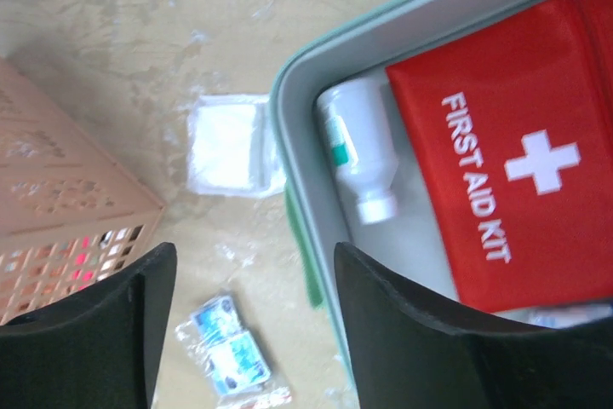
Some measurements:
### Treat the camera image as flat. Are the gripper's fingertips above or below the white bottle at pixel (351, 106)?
The gripper's fingertips appear below the white bottle at pixel (351, 106) in the camera image.

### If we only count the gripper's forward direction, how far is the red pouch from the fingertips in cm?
The axial distance from the jaws to the red pouch is 12.0 cm.

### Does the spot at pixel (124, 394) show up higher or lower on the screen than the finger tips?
In the shot, the spot at pixel (124, 394) appears lower than the finger tips.

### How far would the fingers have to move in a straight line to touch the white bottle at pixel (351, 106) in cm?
The separation between the fingertips and the white bottle measures 15.1 cm.

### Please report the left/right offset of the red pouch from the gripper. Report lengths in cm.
The horizontal offset in the image from the tool tip to the red pouch is 15.6 cm right.

